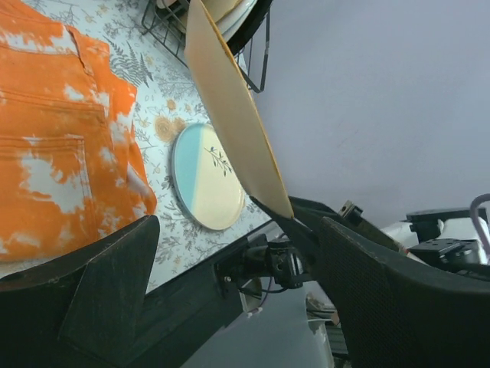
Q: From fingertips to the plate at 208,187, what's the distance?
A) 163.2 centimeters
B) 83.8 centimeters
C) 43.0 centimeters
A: C
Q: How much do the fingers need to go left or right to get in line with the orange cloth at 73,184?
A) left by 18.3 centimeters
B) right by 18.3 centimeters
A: A
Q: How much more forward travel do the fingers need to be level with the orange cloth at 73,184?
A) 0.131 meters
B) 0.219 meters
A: A
